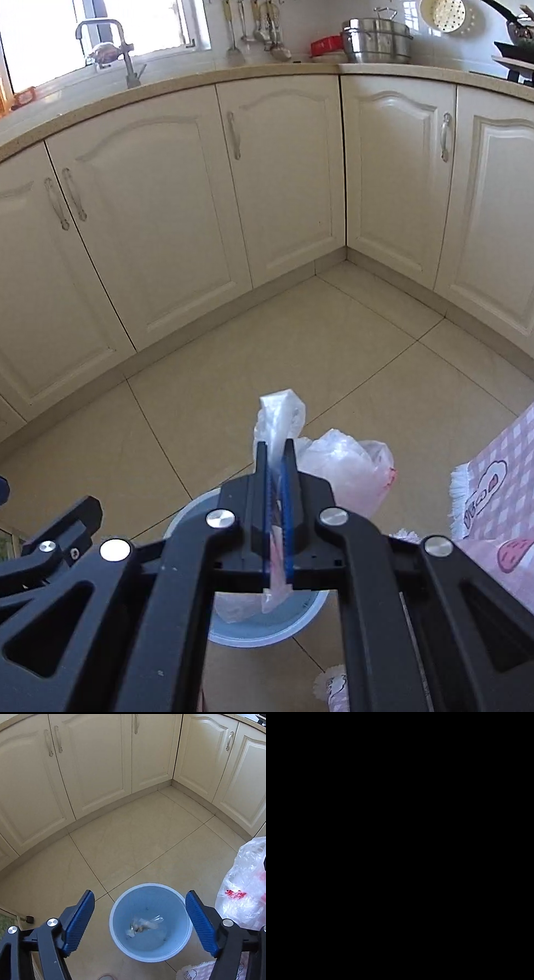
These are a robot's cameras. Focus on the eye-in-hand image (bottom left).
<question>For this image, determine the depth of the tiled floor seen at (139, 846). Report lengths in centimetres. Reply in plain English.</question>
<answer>The camera depth at the tiled floor seen at (139, 846) is 86 cm.</answer>
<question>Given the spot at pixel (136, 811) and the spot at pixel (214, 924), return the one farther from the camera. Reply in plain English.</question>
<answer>Between the spot at pixel (214, 924) and the spot at pixel (136, 811), the one that lies farther from the camera is the spot at pixel (136, 811).</answer>
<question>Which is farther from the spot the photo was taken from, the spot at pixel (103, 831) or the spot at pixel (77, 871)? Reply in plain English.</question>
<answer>Seen from the camera, of the spot at pixel (103, 831) and the spot at pixel (77, 871) the further one is the spot at pixel (103, 831).</answer>
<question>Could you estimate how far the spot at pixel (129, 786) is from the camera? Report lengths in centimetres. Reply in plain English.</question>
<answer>The distance from the camera to the spot at pixel (129, 786) is 97 cm.</answer>
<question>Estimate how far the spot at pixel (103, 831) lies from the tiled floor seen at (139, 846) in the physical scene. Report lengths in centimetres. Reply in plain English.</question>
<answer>Between the tiled floor seen at (139, 846) and the spot at pixel (103, 831), the distance is 25 cm.</answer>
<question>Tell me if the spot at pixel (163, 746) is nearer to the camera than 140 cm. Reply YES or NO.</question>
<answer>YES.</answer>
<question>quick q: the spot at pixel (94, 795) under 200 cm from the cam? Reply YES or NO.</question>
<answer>YES.</answer>
